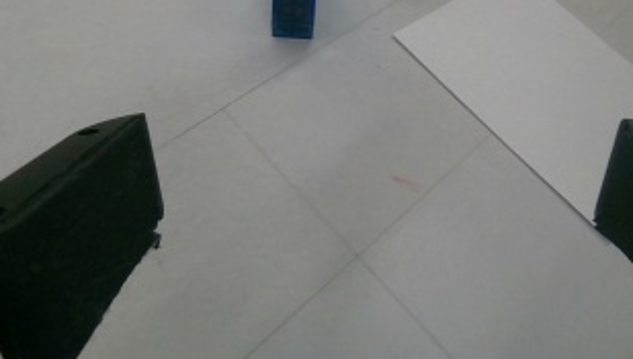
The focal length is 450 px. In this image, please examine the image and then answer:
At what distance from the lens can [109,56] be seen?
8.56 inches

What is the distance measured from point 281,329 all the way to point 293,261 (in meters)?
0.026

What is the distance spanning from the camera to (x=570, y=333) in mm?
176

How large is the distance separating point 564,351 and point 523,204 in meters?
0.064

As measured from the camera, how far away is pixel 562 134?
8.59 inches

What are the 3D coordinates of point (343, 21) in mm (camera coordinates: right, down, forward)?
(15, -85, 239)

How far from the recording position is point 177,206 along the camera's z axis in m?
0.188

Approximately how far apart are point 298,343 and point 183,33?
0.520ft

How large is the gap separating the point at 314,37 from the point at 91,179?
0.595ft

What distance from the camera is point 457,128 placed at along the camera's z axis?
21.5 cm

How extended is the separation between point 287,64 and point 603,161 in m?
0.166

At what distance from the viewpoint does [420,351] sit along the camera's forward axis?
17.0 centimetres

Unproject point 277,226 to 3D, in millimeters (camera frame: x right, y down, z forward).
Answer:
(-16, 20, 187)

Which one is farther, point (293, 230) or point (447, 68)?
point (447, 68)

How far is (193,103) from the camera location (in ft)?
0.688

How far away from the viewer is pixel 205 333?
167 millimetres

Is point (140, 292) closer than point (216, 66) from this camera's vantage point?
Yes

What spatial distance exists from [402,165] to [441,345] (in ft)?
0.259

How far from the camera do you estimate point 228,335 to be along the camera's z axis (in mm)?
168

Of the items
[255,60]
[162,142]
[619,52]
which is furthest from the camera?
[619,52]

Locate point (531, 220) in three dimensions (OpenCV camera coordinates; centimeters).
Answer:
(9.8, 1.9, 19.7)

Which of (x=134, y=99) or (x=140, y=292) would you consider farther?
(x=134, y=99)

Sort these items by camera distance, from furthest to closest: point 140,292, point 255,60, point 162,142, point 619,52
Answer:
1. point 619,52
2. point 255,60
3. point 162,142
4. point 140,292
